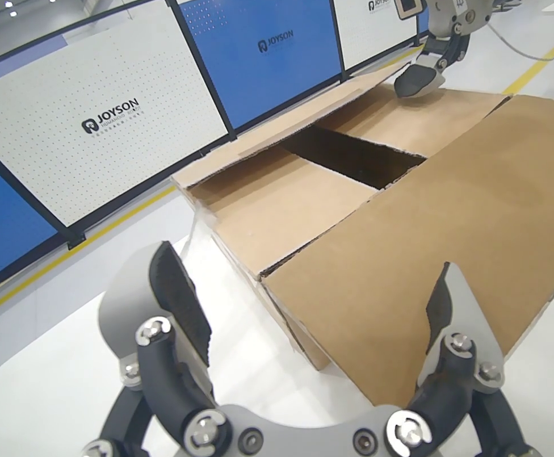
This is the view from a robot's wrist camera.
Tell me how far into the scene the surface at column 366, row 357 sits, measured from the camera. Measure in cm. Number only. 10.8
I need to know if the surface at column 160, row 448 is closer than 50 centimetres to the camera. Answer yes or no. yes
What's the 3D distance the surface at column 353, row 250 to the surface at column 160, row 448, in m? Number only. 0.294
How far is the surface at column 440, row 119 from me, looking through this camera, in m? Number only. 0.261
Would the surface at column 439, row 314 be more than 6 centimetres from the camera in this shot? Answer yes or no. yes
